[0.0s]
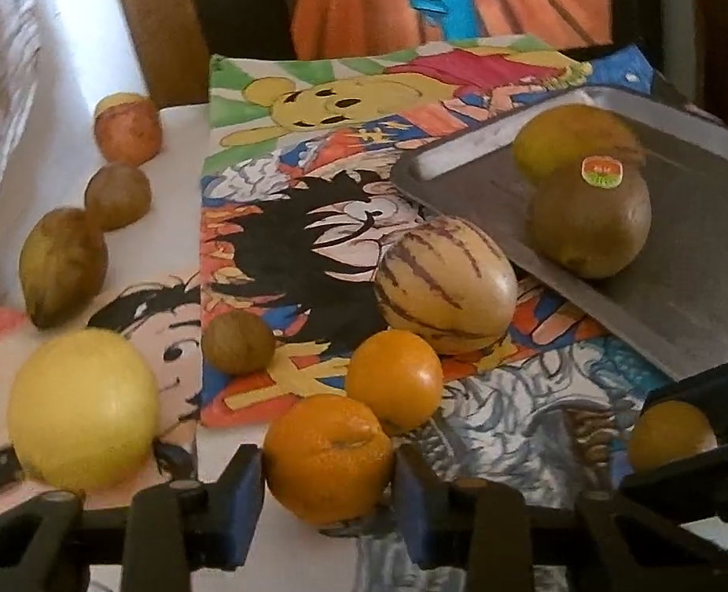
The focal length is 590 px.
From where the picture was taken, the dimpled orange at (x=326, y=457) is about 14.4 centimeters away.
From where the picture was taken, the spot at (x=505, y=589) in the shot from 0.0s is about 6.7 centimeters away.
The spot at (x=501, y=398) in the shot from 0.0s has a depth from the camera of 19.9 centimeters.
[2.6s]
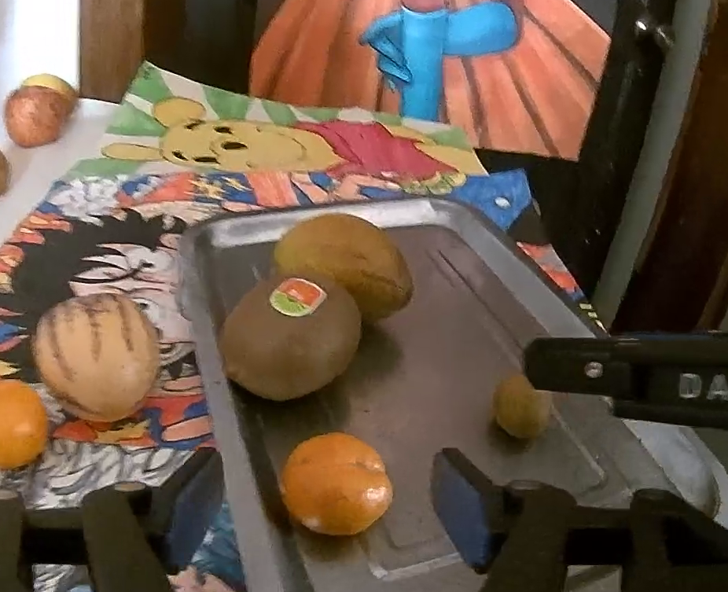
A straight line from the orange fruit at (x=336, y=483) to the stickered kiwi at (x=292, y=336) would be 6.4 centimeters long.
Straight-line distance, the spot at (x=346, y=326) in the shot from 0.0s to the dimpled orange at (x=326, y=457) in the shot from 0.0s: 10.7 centimeters.
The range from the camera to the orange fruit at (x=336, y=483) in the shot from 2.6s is 18.5 centimeters.
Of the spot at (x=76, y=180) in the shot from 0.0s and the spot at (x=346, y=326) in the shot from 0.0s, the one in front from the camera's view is the spot at (x=346, y=326) in the shot from 0.0s.
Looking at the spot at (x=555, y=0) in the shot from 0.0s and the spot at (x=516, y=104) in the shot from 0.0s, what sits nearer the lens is the spot at (x=516, y=104) in the shot from 0.0s.
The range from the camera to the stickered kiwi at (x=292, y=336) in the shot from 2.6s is 22.6 centimeters.
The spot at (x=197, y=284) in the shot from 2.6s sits 30.1 centimeters from the camera.
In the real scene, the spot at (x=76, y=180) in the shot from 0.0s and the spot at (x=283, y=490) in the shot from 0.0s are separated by 41.9 centimeters, point to point.
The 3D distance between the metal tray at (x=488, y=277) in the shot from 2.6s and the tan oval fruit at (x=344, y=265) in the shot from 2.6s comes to 11.6 centimeters.
